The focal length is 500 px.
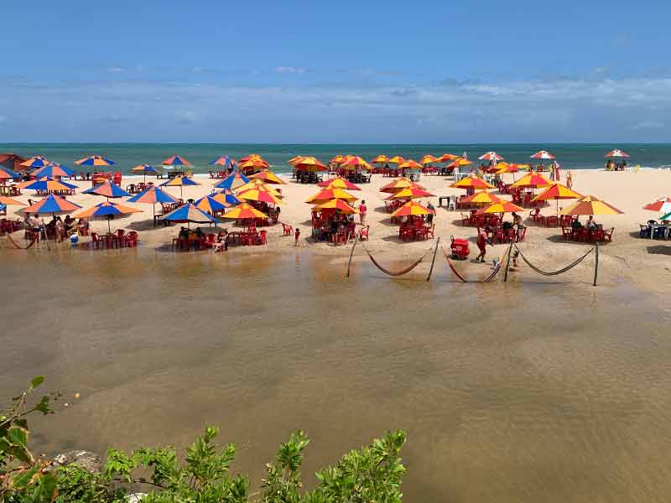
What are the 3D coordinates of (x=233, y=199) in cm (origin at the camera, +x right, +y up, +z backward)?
(-435, 224, -2131)

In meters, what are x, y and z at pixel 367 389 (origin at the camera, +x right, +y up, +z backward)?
(0.53, -2.25, -8.14)

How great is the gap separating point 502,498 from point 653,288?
10.1 meters

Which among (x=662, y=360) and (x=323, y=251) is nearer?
(x=662, y=360)

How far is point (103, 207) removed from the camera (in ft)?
62.2

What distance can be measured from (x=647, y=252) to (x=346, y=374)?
13069mm

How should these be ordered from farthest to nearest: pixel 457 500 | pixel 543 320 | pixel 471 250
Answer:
pixel 471 250 → pixel 543 320 → pixel 457 500

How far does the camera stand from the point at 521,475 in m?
6.13

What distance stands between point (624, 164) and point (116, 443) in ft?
170

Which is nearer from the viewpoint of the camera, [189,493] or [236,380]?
[189,493]

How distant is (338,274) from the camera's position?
1525 cm

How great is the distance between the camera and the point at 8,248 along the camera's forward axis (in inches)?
748

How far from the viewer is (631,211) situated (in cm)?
2306

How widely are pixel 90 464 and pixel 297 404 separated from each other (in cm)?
293

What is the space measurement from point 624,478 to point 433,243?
520 inches

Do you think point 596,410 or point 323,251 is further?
point 323,251

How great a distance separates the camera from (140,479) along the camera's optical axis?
409 cm

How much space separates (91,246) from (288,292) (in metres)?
9.72

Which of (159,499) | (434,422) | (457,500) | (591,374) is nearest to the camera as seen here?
(159,499)

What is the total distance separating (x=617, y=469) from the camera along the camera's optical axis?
245 inches

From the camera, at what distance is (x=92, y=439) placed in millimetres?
6910

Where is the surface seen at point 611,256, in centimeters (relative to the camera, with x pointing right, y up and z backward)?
(898, -15, -1620)

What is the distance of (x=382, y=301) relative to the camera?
12648 millimetres
